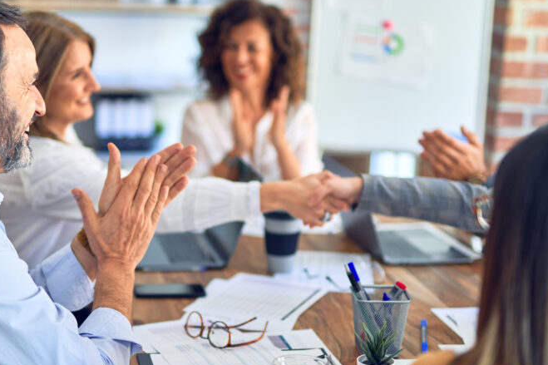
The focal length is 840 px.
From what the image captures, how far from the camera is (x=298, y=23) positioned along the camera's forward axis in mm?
4818

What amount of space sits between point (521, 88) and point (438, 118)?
50.9 inches

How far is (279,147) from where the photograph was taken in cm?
320

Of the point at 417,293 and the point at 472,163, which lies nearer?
the point at 417,293

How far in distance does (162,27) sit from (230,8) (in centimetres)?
233

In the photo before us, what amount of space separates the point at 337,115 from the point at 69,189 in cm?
246

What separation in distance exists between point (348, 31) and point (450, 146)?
196cm

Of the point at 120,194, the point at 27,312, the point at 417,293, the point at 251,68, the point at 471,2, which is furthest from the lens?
the point at 471,2

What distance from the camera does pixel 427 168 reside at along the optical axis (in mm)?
3126

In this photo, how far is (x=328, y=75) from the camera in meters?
4.33

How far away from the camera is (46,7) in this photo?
524 centimetres

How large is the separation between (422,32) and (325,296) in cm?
255

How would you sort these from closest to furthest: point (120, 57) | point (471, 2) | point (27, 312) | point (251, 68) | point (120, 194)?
point (27, 312), point (120, 194), point (251, 68), point (471, 2), point (120, 57)

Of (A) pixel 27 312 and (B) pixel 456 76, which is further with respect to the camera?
(B) pixel 456 76

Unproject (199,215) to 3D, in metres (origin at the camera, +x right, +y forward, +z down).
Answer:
(-0.19, 2.14, 0.09)

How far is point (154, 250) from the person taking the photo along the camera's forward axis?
2197 mm

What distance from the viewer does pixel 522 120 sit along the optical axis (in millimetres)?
2998

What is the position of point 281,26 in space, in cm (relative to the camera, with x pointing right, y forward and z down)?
(3, 344, -64)

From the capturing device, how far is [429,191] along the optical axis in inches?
83.4

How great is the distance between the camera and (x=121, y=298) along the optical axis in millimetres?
1436

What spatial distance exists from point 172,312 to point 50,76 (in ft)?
2.65

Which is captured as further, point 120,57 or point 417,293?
point 120,57

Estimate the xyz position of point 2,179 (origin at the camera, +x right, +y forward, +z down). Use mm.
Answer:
(-688, 2080, -9)
